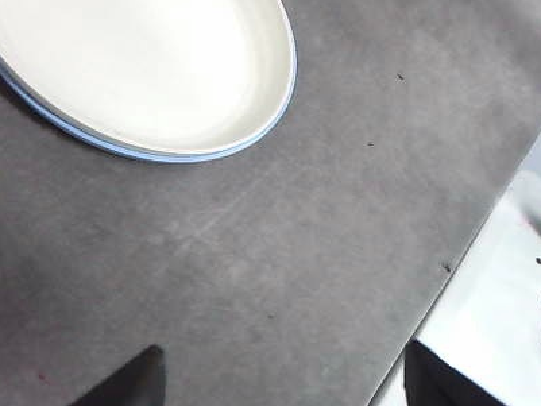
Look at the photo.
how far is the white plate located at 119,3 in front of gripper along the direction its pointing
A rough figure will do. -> Around 31 cm.
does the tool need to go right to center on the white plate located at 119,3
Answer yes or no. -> No.
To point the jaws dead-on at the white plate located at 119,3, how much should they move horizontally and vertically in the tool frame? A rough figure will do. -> Left by 11 cm / up by 6 cm.
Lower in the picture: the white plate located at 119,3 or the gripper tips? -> The gripper tips.
